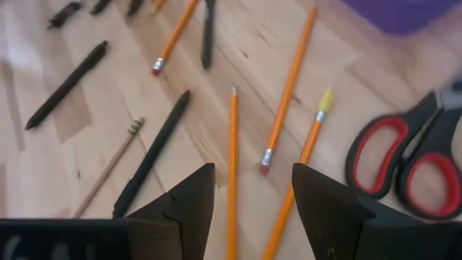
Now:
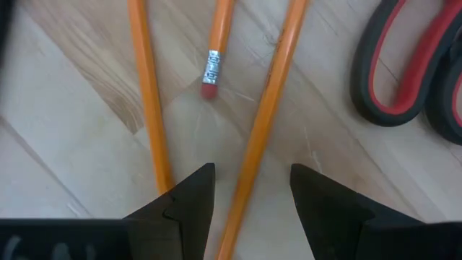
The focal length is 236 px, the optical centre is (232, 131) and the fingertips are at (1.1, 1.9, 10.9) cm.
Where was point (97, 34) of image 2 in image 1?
[211, 136]
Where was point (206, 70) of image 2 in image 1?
[263, 158]
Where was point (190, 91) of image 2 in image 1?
[253, 169]
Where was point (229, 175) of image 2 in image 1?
[269, 223]
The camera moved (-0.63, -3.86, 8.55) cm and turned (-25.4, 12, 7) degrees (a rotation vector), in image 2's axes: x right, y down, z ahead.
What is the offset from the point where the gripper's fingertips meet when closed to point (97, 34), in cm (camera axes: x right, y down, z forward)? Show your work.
In image 1: (211, 136)
Lens distortion: small
Corrected for the turn = (211, 136) rotated by (25.4, -12, -7) degrees = (148, 29)
Disparity in x = 148 − 97 = 51 px
Pixels from centre = 148 − 232 = -84 px
Depth = (focal length × move right − pixels from centre × move ahead) ÷ disparity = (236 × (-0.63) − (-84) × 8.55) ÷ 51 = (-148.68 − (-718.2)) ÷ 51 = 569.52 ÷ 51 = 11.2 cm
Right of the camera = (x − centre x) × depth ÷ focal length = (97 − 232) × 11.2 ÷ 236 = -6.4 cm
Down from the camera = (y − centre y) × depth ÷ focal length = (34 − 131) × 11.2 ÷ 236 = -4.6 cm
From the fingertips = (right, down, depth) − fingertips = (-6.4, -4.6, 11.2) − (1.1, 1.9, 10.9) = (-7.5, -6.5, 0.3) cm
If I closed now, would that point be between the fingertips? no
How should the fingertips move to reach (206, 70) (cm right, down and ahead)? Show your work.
In image 1: (263, 158)
Lens distortion: small
Corrected for the turn = (263, 158) rotated by (25.4, -12, -7) degrees = (209, 49)
Disparity in y = 49 − 70 = -21 px
Pixels from centre = 49 − 131 = -82 px
Depth = (focal length × move down − pixels from centre × move ahead) ÷ disparity = (236 × (-3.86) − (-82) × 8.55) ÷ (-21) = (-910.96 − (-701.1)) ÷ (-21) = -209.86 ÷ (-21) = 10.0 cm
Right of the camera = (x − centre x) × depth ÷ focal length = (206 − 232) × 10.0 ÷ 236 = -1.1 cm
Down from the camera = (y − centre y) × depth ÷ focal length = (70 − 131) × 10.0 ÷ 236 = -2.6 cm
From the fingertips = (right, down, depth) − fingertips = (-1.1, -2.6, 10.0) − (1.1, 1.9, 10.9) = (-2.2, -4.5, -0.9) cm
If I closed now, would that point be between the fingertips? no
